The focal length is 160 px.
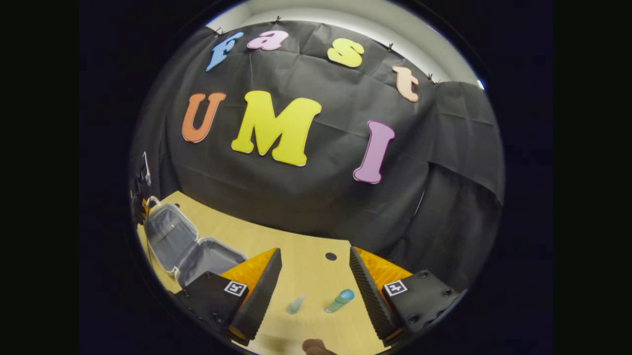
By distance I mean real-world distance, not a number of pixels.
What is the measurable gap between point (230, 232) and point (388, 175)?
82.1 centimetres

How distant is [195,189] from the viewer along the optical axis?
64.9 cm

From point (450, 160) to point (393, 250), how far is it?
76.2 cm

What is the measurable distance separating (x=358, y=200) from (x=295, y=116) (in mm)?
536

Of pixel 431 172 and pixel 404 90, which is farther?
pixel 431 172

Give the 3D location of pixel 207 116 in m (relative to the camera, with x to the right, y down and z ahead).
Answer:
(-0.491, -0.399, 0.550)

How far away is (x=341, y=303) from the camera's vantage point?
1.057 feet

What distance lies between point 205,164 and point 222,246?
1.443ft

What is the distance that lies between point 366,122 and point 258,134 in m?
0.480

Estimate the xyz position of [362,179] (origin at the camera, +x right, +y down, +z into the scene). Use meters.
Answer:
(0.227, -0.069, 0.722)

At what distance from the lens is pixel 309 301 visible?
0.415m

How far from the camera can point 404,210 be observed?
82.7 centimetres

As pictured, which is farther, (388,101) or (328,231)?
(328,231)

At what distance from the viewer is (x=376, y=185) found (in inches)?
30.11

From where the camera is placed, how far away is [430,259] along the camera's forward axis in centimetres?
72.2

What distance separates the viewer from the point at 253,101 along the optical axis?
58.6 cm

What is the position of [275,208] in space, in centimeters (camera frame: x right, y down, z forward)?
(-18.6, 8.6, 77.7)

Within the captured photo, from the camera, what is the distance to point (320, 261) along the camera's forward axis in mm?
635

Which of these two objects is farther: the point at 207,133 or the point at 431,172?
the point at 431,172

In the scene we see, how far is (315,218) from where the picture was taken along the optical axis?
0.805 meters

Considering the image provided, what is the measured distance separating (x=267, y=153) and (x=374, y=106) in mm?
555
